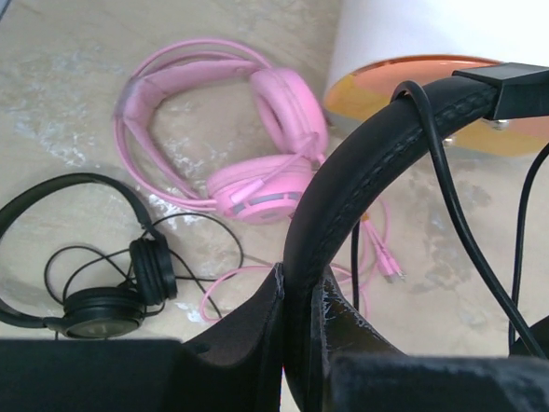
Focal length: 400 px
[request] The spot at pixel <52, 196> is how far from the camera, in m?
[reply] 0.444m.
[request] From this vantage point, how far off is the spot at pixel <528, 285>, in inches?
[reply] 20.4in.
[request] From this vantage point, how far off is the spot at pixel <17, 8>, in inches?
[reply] 17.5in.
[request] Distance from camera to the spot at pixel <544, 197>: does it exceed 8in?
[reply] Yes.
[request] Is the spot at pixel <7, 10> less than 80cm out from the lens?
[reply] Yes.
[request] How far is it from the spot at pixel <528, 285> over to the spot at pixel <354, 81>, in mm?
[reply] 416mm.
